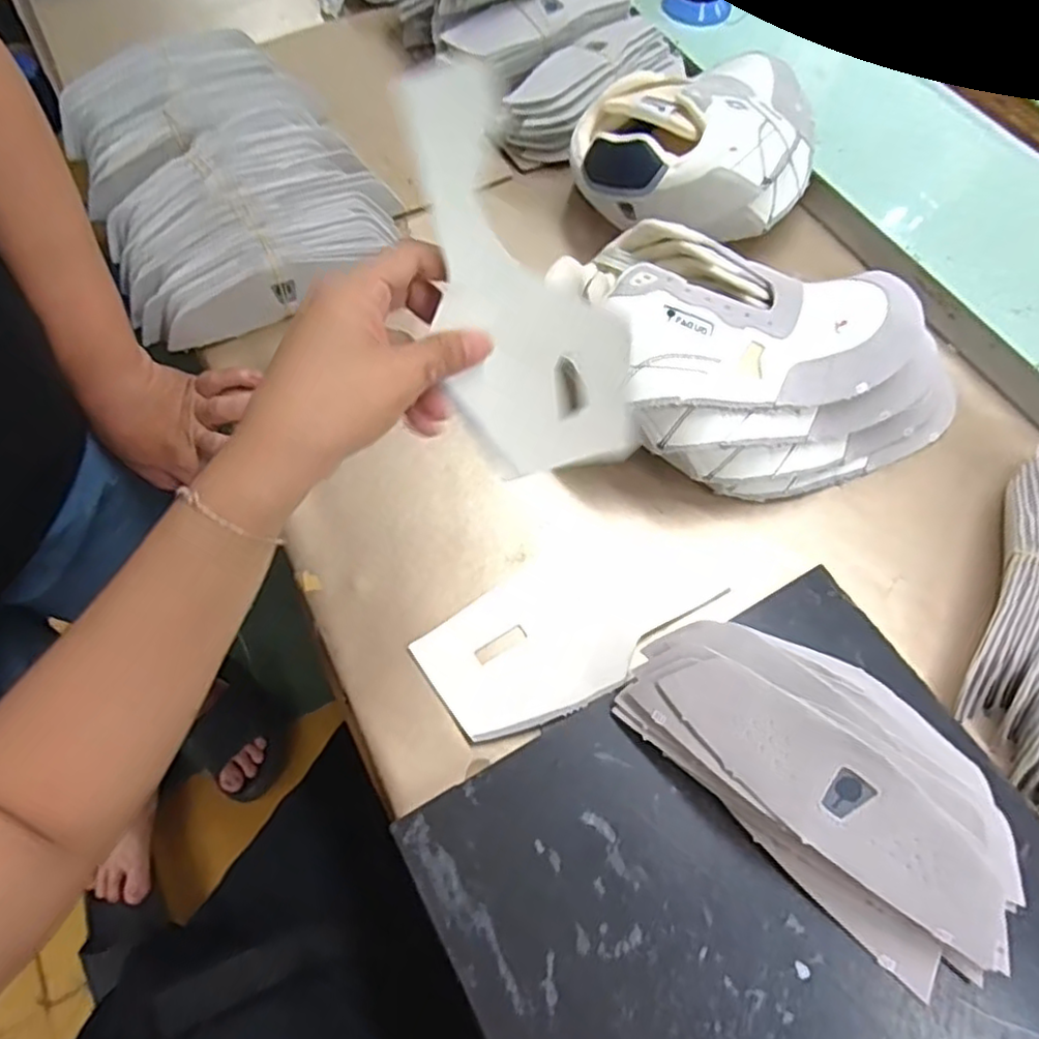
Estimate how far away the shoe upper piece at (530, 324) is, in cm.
32.8
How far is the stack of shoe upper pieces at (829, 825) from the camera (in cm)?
35.8
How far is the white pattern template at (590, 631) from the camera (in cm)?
44.3
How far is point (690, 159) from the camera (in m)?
0.530
